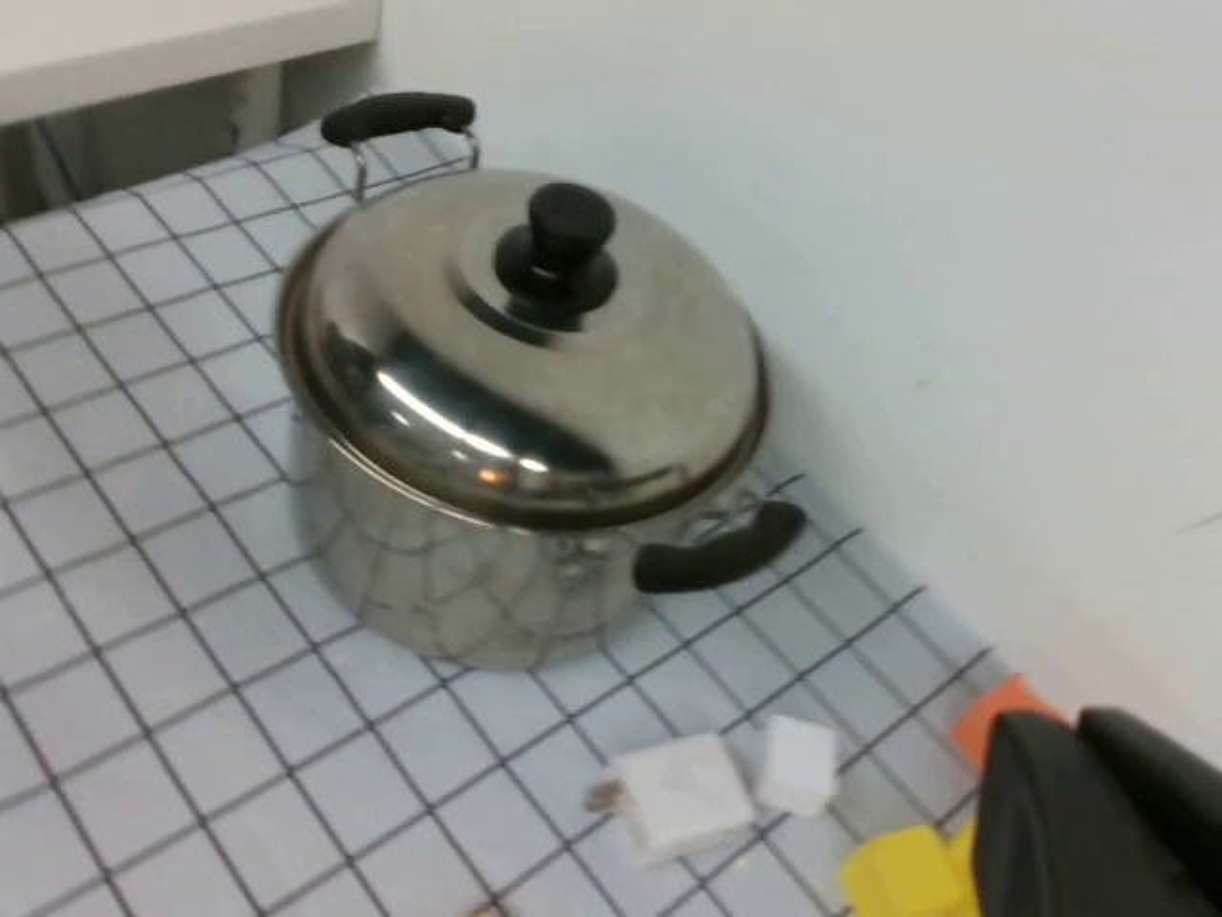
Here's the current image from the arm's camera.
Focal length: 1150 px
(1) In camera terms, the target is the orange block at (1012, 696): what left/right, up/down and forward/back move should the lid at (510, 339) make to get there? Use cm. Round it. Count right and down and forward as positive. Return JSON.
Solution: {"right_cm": 26, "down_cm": 17, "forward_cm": 15}
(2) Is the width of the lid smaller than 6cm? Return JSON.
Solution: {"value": false}
